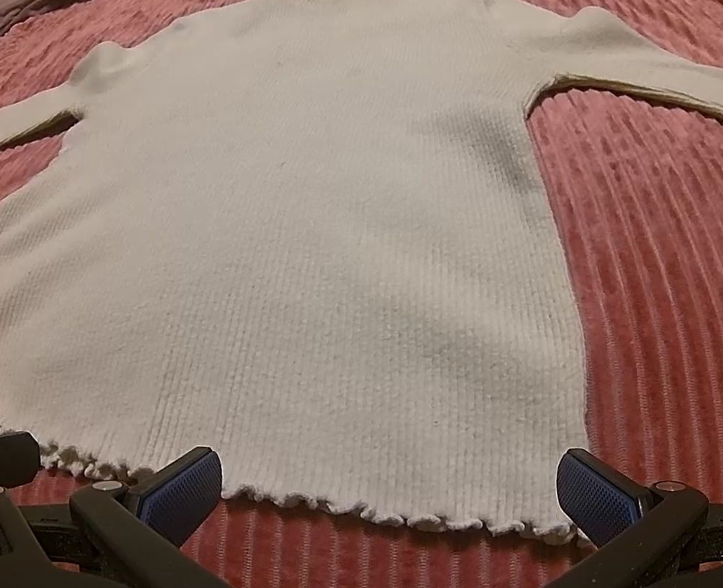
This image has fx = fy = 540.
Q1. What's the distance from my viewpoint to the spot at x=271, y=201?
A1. Approx. 31.9 centimetres.

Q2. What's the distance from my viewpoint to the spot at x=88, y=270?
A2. Approx. 30.4 centimetres.

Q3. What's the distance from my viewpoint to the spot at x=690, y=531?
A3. Approx. 7.0 centimetres.

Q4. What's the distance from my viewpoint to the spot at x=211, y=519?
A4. Approx. 21.8 centimetres.

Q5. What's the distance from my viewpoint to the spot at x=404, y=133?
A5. Approx. 34.4 centimetres.

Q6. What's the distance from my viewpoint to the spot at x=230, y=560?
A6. Approx. 20.6 centimetres.

